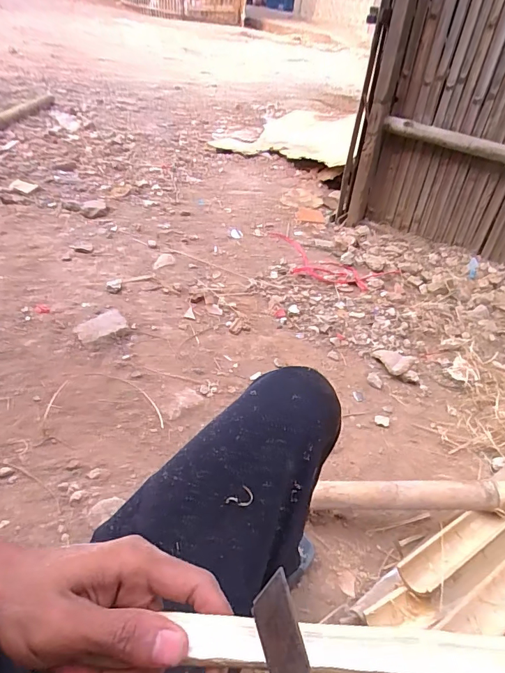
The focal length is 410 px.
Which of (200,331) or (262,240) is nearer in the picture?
(200,331)

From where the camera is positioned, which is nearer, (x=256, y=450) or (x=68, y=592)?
(x=68, y=592)

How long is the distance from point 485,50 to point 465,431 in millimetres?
1432

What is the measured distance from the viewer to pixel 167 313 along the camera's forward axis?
126.0 centimetres

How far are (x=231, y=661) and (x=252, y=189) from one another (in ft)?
7.31

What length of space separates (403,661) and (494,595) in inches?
22.96

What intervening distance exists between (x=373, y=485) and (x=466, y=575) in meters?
0.19

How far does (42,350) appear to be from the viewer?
108.4cm

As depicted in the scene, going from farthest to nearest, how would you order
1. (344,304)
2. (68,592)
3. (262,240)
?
(262,240) → (344,304) → (68,592)

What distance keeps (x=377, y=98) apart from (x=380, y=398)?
4.283 ft

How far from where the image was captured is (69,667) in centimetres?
19.6

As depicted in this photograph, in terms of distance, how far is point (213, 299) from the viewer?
4.384ft

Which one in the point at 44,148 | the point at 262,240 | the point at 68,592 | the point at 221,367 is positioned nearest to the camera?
the point at 68,592

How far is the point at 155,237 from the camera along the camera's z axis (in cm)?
161.9

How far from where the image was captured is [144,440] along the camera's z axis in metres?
0.91

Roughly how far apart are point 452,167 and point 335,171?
72.2 cm

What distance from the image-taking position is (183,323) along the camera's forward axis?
1.23 m

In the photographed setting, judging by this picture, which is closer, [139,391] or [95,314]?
[139,391]

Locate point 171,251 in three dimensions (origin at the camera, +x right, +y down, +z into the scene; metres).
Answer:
(-0.312, -0.331, 1.582)

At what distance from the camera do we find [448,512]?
30.09 inches

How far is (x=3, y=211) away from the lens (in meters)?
1.68

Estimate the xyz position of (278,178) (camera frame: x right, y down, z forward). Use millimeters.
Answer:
(152, -919, 2369)

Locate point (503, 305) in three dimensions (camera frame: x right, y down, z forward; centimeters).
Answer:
(92.3, -11.4, 150.0)
